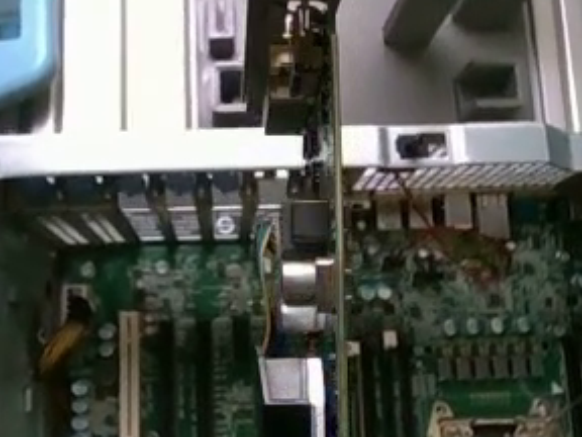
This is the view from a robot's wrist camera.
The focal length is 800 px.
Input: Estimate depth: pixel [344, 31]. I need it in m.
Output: 0.499
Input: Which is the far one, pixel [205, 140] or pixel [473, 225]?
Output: pixel [473, 225]
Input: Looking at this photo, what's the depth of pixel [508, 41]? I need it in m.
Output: 0.508
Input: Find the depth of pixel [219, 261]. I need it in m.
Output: 0.449
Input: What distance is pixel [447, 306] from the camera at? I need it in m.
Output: 0.456
